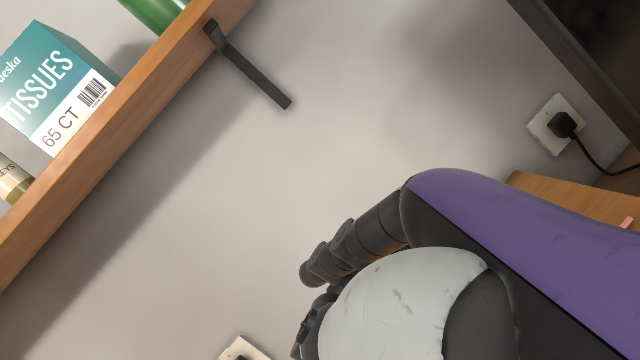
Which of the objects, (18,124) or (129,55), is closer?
(18,124)

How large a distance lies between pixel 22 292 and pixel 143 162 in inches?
11.97

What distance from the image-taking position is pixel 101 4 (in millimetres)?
661

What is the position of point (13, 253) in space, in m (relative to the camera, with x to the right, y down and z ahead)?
(-0.424, 0.102, 0.582)

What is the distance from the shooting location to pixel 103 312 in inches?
29.00

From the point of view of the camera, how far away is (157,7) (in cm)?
51.2

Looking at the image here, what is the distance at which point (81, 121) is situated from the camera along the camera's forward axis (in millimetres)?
511

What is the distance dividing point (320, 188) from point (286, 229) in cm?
9.6

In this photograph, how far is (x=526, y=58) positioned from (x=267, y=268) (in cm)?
60.4

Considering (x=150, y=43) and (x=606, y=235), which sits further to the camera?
(x=150, y=43)

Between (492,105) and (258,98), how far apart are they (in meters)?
0.42

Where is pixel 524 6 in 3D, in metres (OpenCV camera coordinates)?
(0.268, -0.227, 0.550)

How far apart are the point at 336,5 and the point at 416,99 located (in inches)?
8.34

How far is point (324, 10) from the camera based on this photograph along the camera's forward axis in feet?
2.31

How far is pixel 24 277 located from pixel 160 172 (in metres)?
0.29

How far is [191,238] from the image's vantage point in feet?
2.41

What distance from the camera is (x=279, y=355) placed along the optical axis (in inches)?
31.12

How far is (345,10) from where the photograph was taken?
70.9 centimetres

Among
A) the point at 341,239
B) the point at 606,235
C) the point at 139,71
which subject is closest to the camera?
the point at 606,235

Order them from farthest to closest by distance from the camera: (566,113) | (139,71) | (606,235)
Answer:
(566,113), (139,71), (606,235)

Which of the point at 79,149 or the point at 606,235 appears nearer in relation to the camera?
the point at 606,235

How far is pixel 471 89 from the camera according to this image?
75.7 centimetres

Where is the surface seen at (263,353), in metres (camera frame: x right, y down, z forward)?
(-0.105, 0.321, 0.778)
